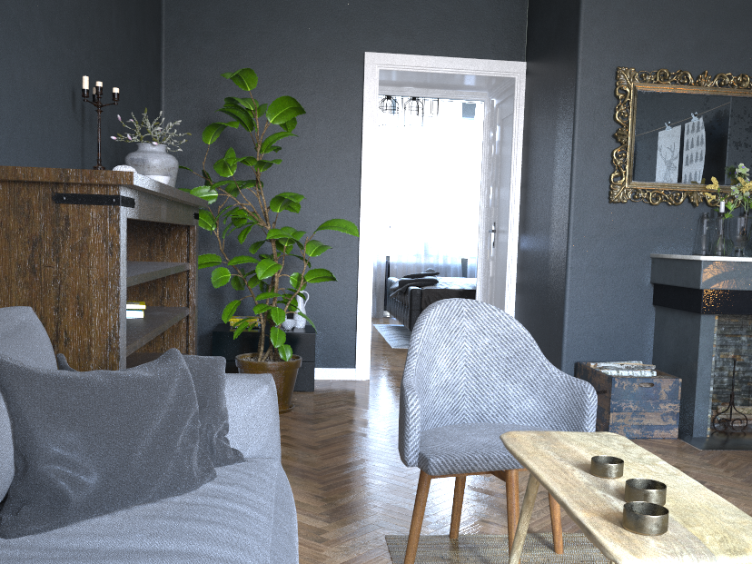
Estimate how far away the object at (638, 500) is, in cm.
144.8
